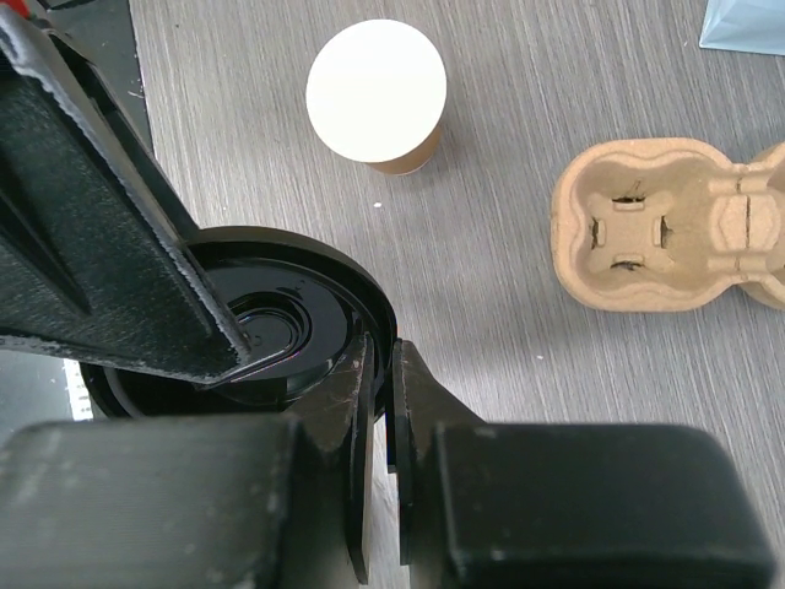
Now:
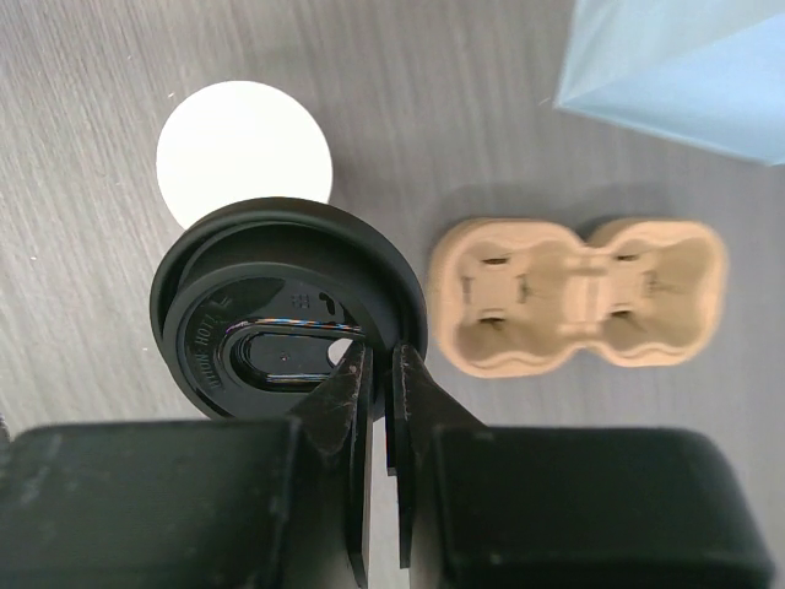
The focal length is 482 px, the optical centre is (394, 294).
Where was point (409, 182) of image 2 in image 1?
[536, 133]
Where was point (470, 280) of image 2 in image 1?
[598, 220]
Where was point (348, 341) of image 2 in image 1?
moved
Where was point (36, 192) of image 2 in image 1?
[233, 157]
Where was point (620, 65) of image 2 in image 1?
out of view
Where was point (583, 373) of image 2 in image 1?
[759, 348]
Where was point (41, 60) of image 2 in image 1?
[248, 62]
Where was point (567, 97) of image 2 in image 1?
[711, 26]
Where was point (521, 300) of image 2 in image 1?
[661, 241]
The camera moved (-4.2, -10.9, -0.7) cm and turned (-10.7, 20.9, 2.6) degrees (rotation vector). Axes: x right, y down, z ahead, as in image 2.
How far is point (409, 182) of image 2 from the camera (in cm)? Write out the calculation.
Same point in image 1: (536, 133)
Lens distortion: small
Without the rotation = (536, 133) rotated by (10.7, -20.9, -2.6) degrees = (350, 30)
Disparity in y = 30 - 182 = -152 px
Pixels from centre = 30 - 294 = -264 px
Depth = (focal length × move down - pixels from centre × move ahead) / disparity = (482 × (-10.9) - (-264) × (-0.7)) / (-152) = (-5253.8 - 184.8) / (-152) = -5438.6 / (-152) = 35.8 cm
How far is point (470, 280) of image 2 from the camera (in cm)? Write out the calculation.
Same point in image 1: (598, 220)
Lens distortion: small
Without the rotation = (598, 220) rotated by (10.7, -20.9, -2.6) degrees = (410, 128)
Disparity in y = 128 - 280 = -152 px
Pixels from centre = 128 - 294 = -166 px
Depth = (focal length × move down - pixels from centre × move ahead) / disparity = (482 × (-10.9) - (-166) × (-0.7)) / (-152) = (-5253.8 - 116.2) / (-152) = -5370 / (-152) = 35.3 cm
